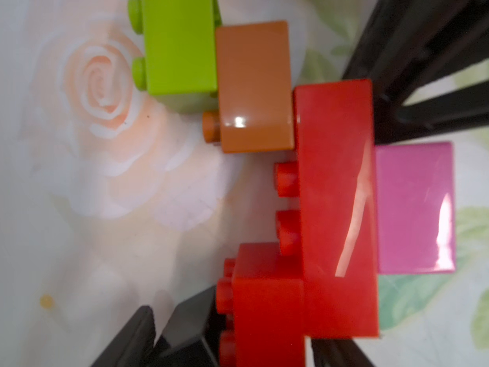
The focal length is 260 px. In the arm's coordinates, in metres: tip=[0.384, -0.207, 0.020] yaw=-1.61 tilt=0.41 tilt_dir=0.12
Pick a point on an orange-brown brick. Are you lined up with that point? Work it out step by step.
Orange-brown brick: pixel (252, 85)
Spot straight below the gripper: (234, 321)
Offset right in the picture ≈ 0.007 m
Offset up in the picture ≈ 0.074 m
Picture right, in the arm's axes = (cos(yaw), sin(yaw)) = (cos(-1.61), sin(-1.61)) = (-0.039, -0.999)
Picture up, in the arm's axes = (-sin(yaw), cos(yaw)) = (0.999, -0.039)
Move = offset right · picture right + offset up · picture up = 0.007 · (-0.039, -0.999) + 0.074 · (0.999, -0.039) = (0.074, -0.010) m
Target = tip + move = (0.384, -0.207) + (0.074, -0.010) = (0.458, -0.217) m
Length of the move = √(0.074² + (-0.010)²) = 0.075 m
Lined up (within 0.02 m)? 0.075 ≥ 0.02, so no
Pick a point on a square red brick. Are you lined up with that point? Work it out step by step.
Square red brick: pixel (267, 319)
Spot straight below the gripper: (234, 321)
Offset right in the picture ≈ 0.011 m
Offset up in the picture ≈ 0.014 m
Picture right, in the arm's axes = (cos(yaw), sin(yaw)) = (cos(-1.61), sin(-1.61)) = (-0.039, -0.999)
Picture up, in the arm's axes = (-sin(yaw), cos(yaw)) = (0.999, -0.039)
Move = offset right · picture right + offset up · picture up = 0.011 · (-0.039, -0.999) + 0.014 · (0.999, -0.039) = (0.014, -0.012) m
Target = tip + move = (0.384, -0.207) + (0.014, -0.012) = (0.398, -0.219) m
Length of the move = √(0.014² + (-0.012)²) = 0.018 m
Lined up (within 0.02 m)? 0.018 < 0.02, so yes
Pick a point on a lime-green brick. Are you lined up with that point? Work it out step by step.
Lime-green brick: pixel (177, 32)
Spot straight below the gripper: (234, 321)
Offset right in the picture ≈ -0.016 m
Offset up in the picture ≈ 0.089 m
Picture right, in the arm's axes = (cos(yaw), sin(yaw)) = (cos(-1.61), sin(-1.61)) = (-0.039, -0.999)
Picture up, in the arm's axes = (-sin(yaw), cos(yaw)) = (0.999, -0.039)
Move = offset right · picture right + offset up · picture up = -0.016 · (-0.039, -0.999) + 0.089 · (0.999, -0.039) = (0.090, 0.013) m
Target = tip + move = (0.384, -0.207) + (0.090, 0.013) = (0.474, -0.194) m
Length of the move = √(0.090² + 0.013²) = 0.091 m
Lined up (within 0.02 m)? 0.091 ≥ 0.02, so no
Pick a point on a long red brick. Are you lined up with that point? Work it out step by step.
Long red brick: pixel (337, 208)
Spot straight below the gripper: (234, 321)
Offset right in the picture ≈ 0.029 m
Offset up in the picture ≈ 0.042 m
Picture right, in the arm's axes = (cos(yaw), sin(yaw)) = (cos(-1.61), sin(-1.61)) = (-0.039, -0.999)
Picture up, in the arm's axes = (-sin(yaw), cos(yaw)) = (0.999, -0.039)
Move = offset right · picture right + offset up · picture up = 0.029 · (-0.039, -0.999) + 0.042 · (0.999, -0.039) = (0.041, -0.031) m
Target = tip + move = (0.384, -0.207) + (0.041, -0.031) = (0.425, -0.238) m
Length of the move = √(0.041² + (-0.031)²) = 0.051 m
Lined up (within 0.02 m)? 0.051 ≥ 0.02, so no
